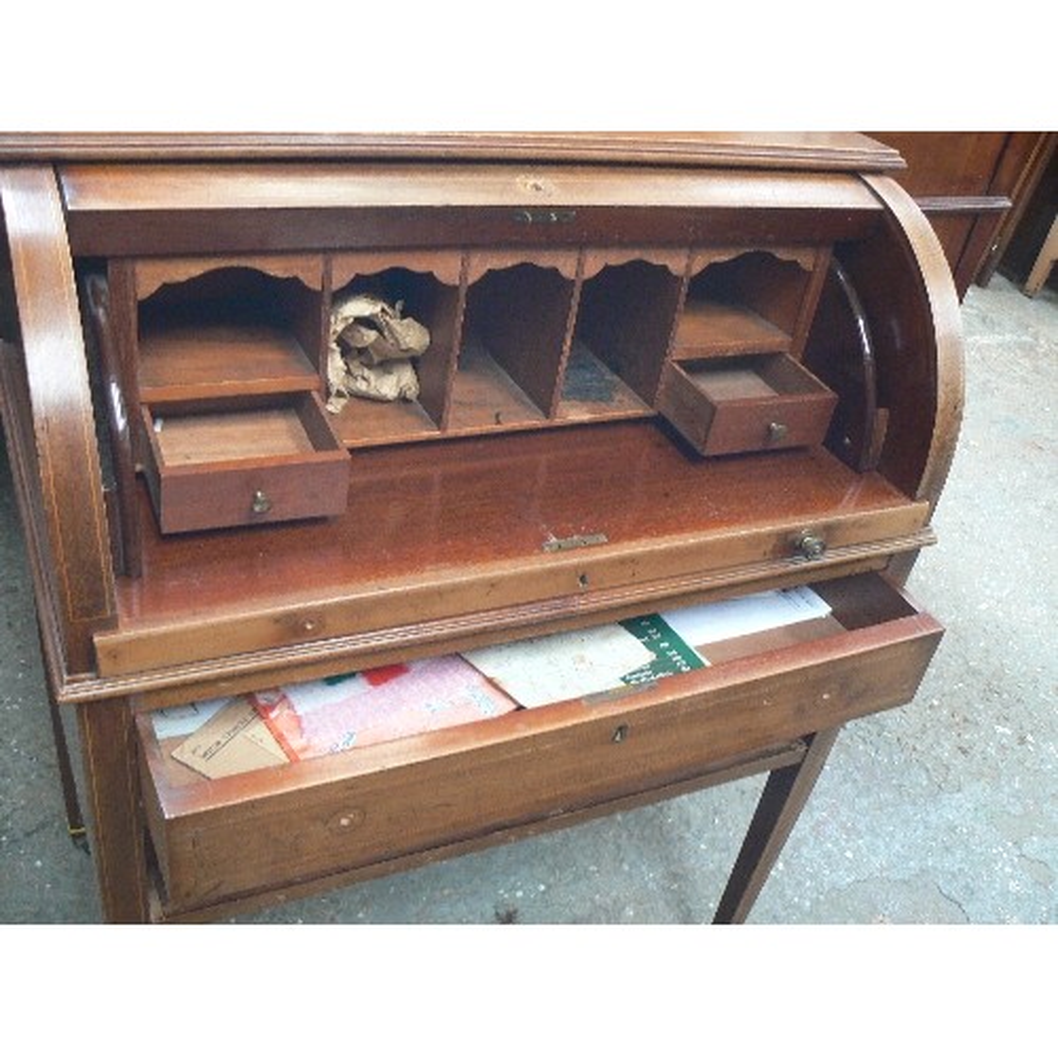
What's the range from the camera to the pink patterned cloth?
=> 1.64m
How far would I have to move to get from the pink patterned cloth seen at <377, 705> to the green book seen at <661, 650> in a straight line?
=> 0.31m
